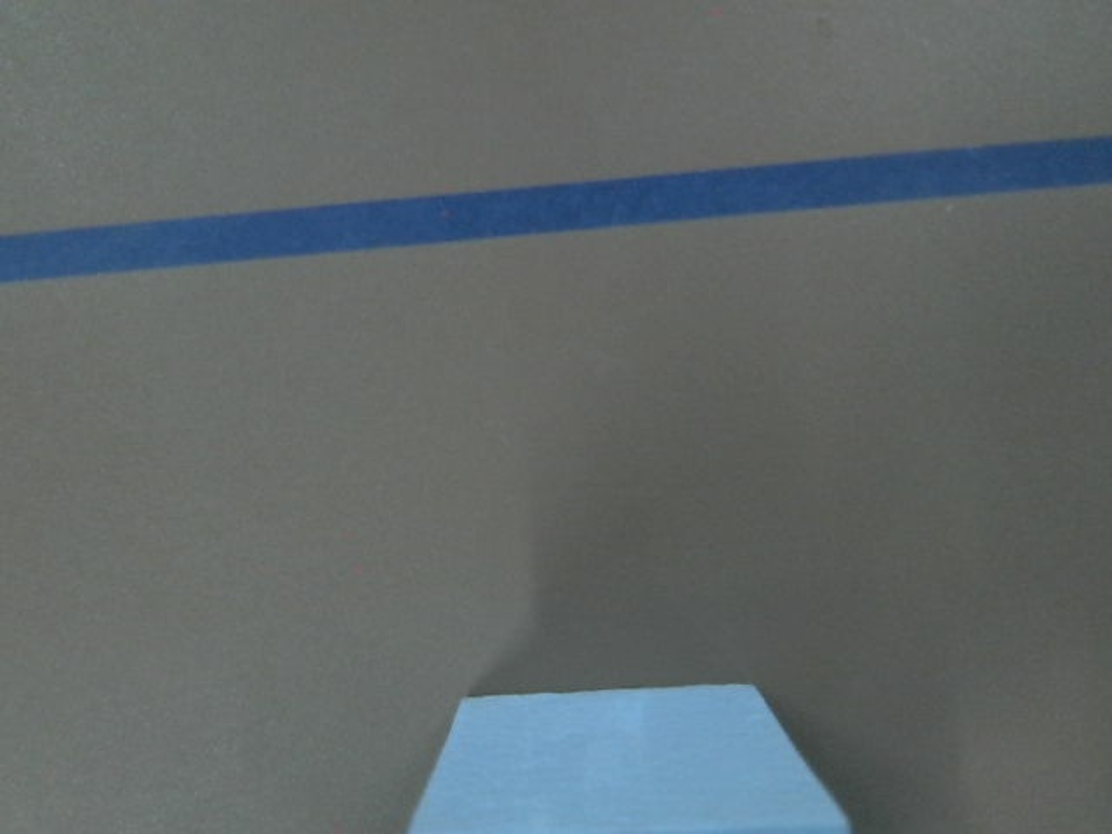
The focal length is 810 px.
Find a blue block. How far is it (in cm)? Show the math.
Position in the image: (685, 760)
Edge pixels: (440, 759), (800, 759)
Span in the image = 800 - 440 = 360 px
Actual span: about 6.0 cm
Depth = focal length * actual span / span in the image = 810 * 6.0 / 360 = 13.5 cm
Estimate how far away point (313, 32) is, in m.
0.172
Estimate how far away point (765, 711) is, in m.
0.154
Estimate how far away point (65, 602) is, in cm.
17.3
